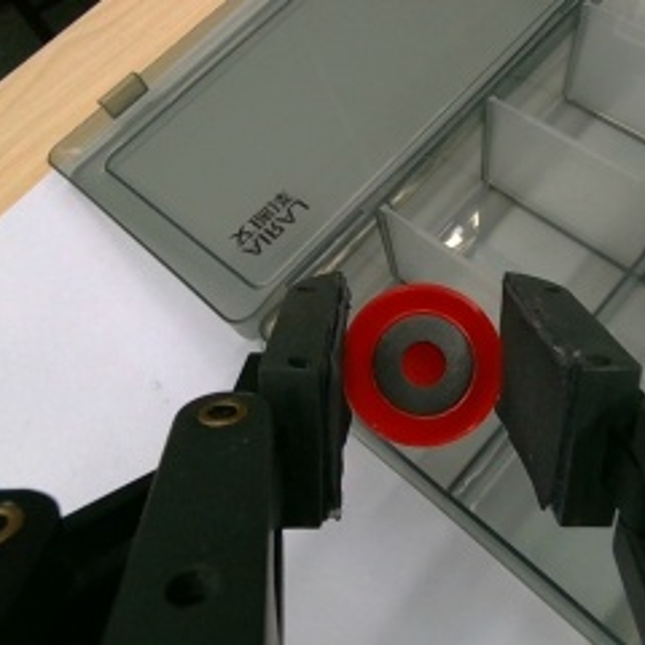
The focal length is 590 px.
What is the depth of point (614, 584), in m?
0.155
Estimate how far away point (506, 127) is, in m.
0.177
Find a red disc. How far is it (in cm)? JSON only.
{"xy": [409, 428], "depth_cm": 9.2}
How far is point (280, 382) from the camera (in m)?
0.075
